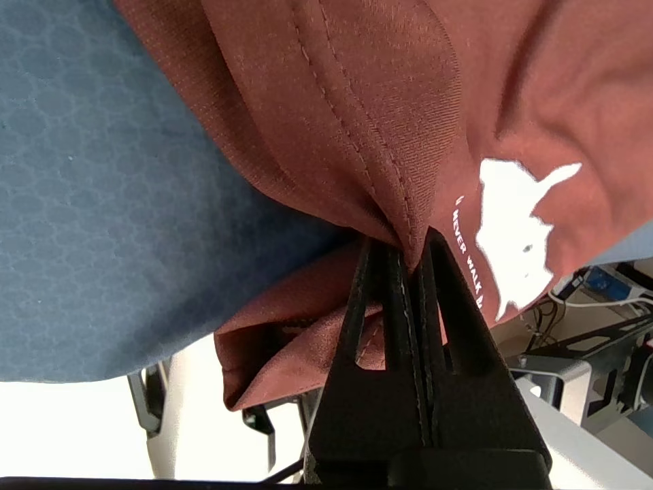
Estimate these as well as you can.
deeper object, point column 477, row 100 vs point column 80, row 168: Point column 477, row 100
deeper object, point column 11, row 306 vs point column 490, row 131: Point column 490, row 131
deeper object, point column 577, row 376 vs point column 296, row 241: Point column 577, row 376
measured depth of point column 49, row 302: 14.6 cm
